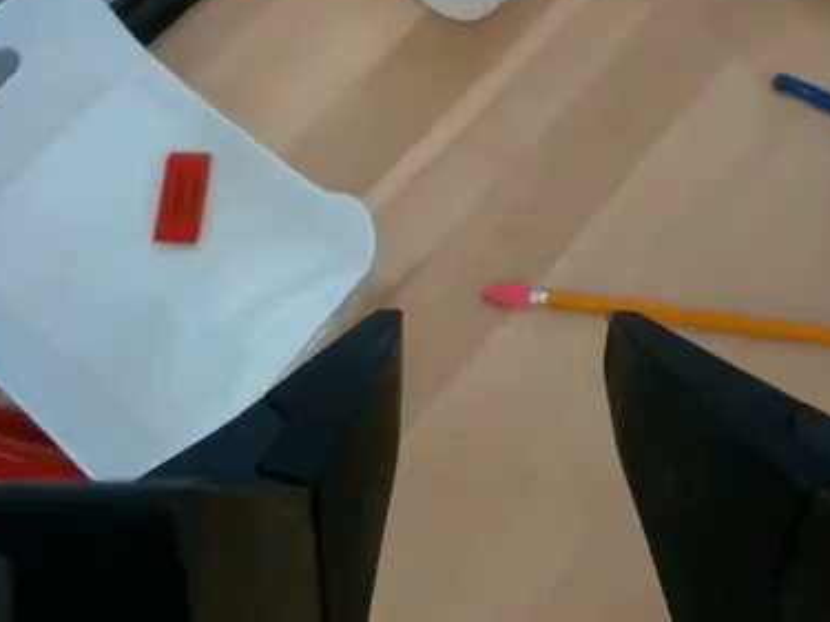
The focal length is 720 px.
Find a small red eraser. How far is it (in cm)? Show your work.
Location: (189, 164)
Edge pixels: (176, 242), (189, 154)
Apparent size = √((189 - 176)² + (242 - 154)²) = 89 px
Physical size ≈ 4.5 cm
Distance = focal length × physical size / apparent size = 720 × 4.5 / 89 = 36.4 cm
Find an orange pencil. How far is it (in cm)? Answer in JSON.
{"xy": [512, 293], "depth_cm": 34.9}
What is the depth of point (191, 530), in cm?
3.8
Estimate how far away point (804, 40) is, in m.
0.396
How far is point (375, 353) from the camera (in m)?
0.091
